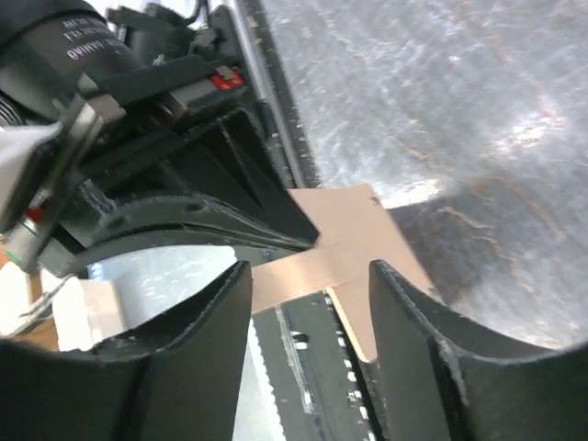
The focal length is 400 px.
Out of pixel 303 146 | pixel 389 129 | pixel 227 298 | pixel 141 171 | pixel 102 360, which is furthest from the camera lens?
pixel 303 146

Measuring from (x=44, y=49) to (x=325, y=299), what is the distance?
1.030 feet

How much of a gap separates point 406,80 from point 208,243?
250 millimetres

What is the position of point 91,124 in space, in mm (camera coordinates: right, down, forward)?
(-57, -27, 115)

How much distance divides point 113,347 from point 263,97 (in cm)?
42.3

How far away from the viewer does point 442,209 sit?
32.1cm

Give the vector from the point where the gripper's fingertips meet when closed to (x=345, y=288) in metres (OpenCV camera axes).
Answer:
(0.022, 0.019, 0.063)

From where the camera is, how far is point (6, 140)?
0.113 metres

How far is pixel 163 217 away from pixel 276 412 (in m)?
0.356

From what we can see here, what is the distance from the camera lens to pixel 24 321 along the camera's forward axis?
87.7cm

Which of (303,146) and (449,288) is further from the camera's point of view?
(303,146)

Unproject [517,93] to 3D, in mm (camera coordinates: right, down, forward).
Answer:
(166, -95, 285)

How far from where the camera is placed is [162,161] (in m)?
0.149

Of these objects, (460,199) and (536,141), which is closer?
(536,141)

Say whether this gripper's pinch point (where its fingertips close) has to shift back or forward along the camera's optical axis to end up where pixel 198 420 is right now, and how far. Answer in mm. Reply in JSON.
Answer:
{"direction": "back", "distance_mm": 59}

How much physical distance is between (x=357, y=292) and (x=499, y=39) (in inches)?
9.03

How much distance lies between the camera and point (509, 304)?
28.6 centimetres

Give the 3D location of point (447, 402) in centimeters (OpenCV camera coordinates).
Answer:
(2.8, 3.3, 7.0)

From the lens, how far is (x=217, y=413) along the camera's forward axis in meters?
0.106

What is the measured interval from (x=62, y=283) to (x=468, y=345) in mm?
849

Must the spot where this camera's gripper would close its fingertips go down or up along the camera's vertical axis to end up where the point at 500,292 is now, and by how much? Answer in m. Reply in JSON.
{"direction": "down", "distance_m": 0.037}

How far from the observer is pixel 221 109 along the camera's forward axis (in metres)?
0.180

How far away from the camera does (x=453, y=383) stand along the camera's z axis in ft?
0.221

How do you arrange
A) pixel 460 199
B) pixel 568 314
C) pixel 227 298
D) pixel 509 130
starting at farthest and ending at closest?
pixel 460 199, pixel 509 130, pixel 568 314, pixel 227 298

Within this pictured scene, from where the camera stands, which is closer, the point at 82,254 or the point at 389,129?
the point at 82,254

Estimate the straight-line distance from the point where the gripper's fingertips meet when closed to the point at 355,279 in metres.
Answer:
0.076

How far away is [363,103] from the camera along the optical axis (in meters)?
0.372
